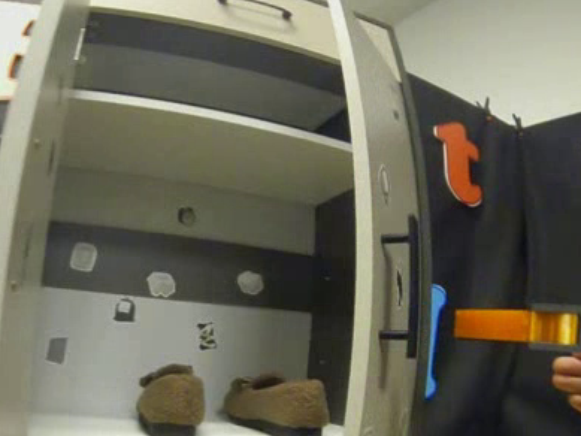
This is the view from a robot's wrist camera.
Guess how far the spot at (26, 259) is from the lens.
[1] 171 millimetres [2] 257 millimetres
2
Of the spot at (387, 54) and the spot at (6, 205), which has the smaller depth?
[1] the spot at (387, 54) [2] the spot at (6, 205)
2
Please determine how far apart the spot at (387, 54) and the spot at (6, 205) are.
[1] 1149 millimetres [2] 683 millimetres
2
What's the straight distance from the spot at (26, 259) over to the spot at (15, 215)?
[1] 13 millimetres [2] 6 millimetres [3] 28 millimetres [4] 60 millimetres
4
What depth does the camera see the spot at (165, 296) at?
[1] 1332 millimetres [2] 732 millimetres
2
Taking 2000 millimetres as the threshold, is the spot at (187, 208) beyond it from the camera?
[1] No [2] Yes
1
